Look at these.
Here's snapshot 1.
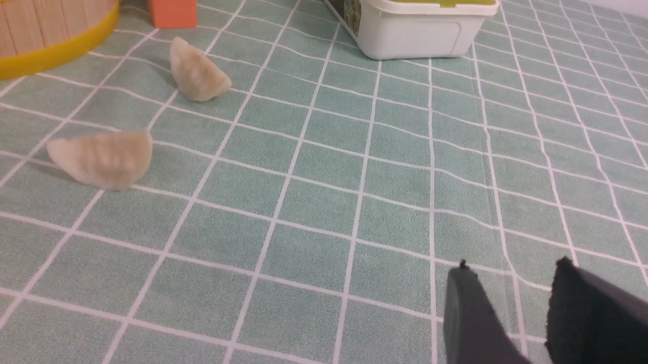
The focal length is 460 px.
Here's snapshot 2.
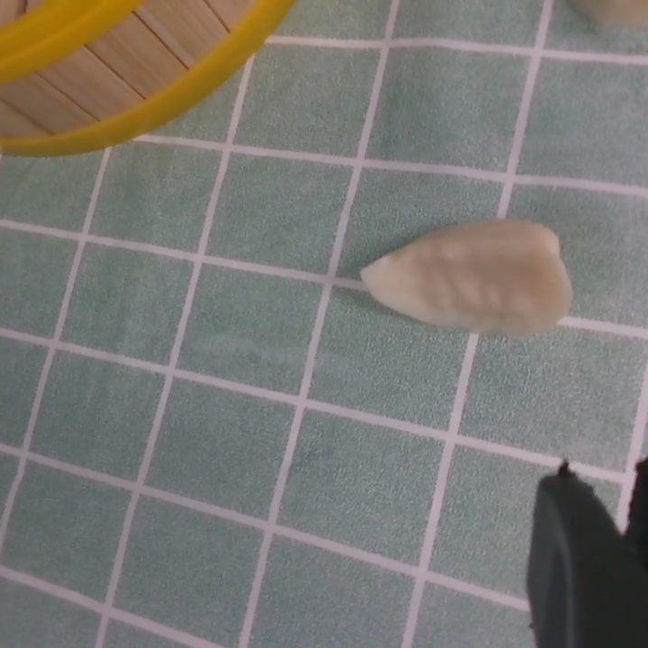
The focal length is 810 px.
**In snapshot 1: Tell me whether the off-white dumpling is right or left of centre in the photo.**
Left.

